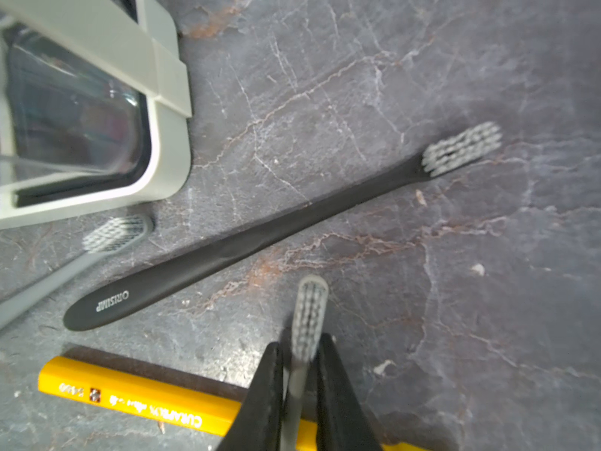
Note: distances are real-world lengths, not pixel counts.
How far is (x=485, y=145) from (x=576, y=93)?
0.113ft

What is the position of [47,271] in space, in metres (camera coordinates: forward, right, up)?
(0.125, -0.128, -0.021)

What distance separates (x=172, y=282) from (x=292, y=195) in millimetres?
62

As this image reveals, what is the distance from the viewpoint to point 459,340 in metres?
0.092

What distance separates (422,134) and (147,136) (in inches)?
4.02

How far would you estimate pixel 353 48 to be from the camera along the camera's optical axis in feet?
0.315

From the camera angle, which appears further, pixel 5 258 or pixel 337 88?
pixel 5 258

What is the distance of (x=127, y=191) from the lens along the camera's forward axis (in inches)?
3.71

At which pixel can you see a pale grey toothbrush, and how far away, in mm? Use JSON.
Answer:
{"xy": [309, 307], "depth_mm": 99}

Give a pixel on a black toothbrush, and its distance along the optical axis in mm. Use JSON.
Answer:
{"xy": [253, 238], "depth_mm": 101}

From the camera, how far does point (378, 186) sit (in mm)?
94

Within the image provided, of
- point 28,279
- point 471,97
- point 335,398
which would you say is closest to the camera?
point 335,398

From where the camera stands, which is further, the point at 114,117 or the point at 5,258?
the point at 5,258

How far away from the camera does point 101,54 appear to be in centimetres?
6.9

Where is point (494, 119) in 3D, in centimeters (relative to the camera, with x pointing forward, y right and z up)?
(8.8, 6.8, 3.5)

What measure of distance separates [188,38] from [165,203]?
0.069 meters

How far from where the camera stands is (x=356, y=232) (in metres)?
0.098

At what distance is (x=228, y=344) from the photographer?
4.28 inches

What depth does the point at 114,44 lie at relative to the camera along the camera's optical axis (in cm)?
7.3
